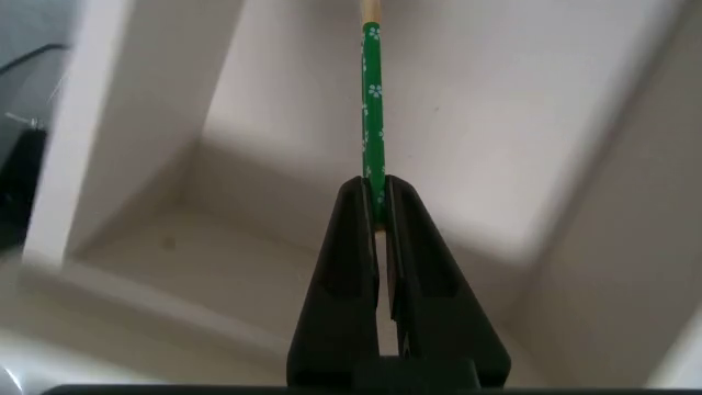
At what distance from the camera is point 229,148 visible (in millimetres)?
301

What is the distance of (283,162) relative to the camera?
0.304 m

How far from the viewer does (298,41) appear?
0.282 meters

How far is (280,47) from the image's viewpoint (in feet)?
0.928

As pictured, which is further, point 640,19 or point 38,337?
point 640,19

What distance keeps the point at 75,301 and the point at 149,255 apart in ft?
0.165

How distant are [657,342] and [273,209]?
0.902 ft

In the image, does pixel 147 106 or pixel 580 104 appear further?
pixel 580 104

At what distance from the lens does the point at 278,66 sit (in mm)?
286

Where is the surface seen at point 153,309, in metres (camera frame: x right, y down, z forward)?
(-0.107, 0.062, 0.196)

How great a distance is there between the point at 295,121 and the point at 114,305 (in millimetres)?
180

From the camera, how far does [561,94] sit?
0.290 m

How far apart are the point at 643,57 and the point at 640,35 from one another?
0.017 meters

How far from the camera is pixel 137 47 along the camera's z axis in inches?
7.00

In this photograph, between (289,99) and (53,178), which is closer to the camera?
(53,178)

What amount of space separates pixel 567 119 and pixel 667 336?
6.77 inches

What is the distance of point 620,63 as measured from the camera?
28.1 cm

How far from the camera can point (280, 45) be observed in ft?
0.927

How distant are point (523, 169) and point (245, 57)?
249 mm

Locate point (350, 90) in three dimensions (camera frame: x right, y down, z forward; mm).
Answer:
(1, -87, 291)

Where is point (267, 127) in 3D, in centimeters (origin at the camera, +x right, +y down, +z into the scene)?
(-6.8, -5.8, 29.8)
